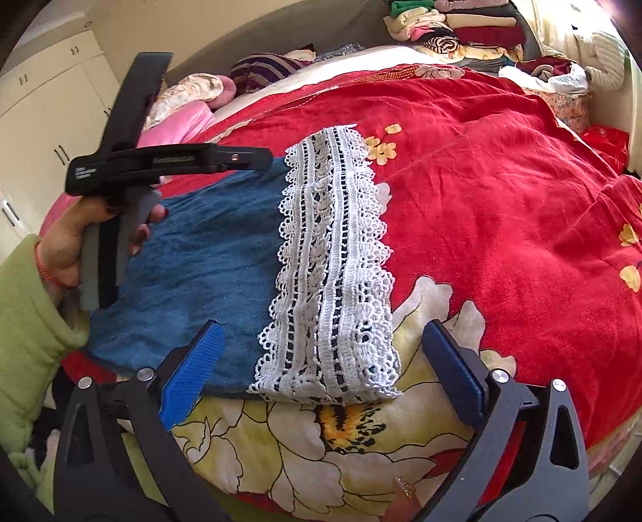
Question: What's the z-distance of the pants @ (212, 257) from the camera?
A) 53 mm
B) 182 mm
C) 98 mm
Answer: B

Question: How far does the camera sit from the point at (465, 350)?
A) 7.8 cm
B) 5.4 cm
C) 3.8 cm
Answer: A

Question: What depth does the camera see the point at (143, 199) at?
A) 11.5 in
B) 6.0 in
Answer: B

